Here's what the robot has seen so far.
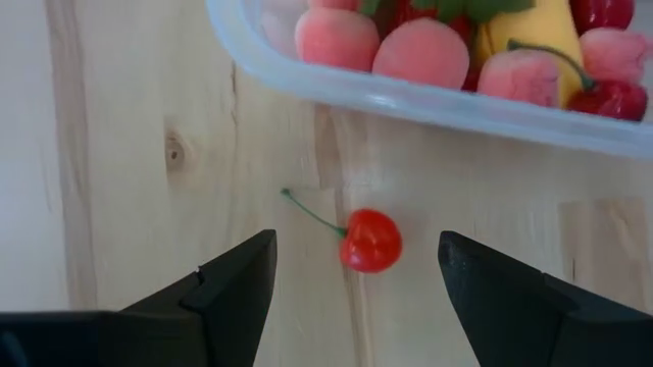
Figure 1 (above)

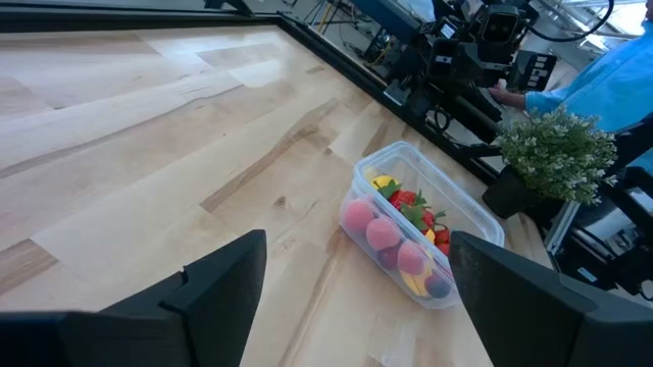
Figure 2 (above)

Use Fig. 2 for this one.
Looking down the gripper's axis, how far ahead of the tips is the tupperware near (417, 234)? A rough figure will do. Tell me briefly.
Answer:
17 cm along the approach axis.
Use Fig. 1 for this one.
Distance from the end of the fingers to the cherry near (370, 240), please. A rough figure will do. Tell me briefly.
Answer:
Around 2 cm to the cherry near (370, 240).
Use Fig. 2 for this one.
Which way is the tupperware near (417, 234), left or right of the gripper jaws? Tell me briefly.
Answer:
From what I can see, right.
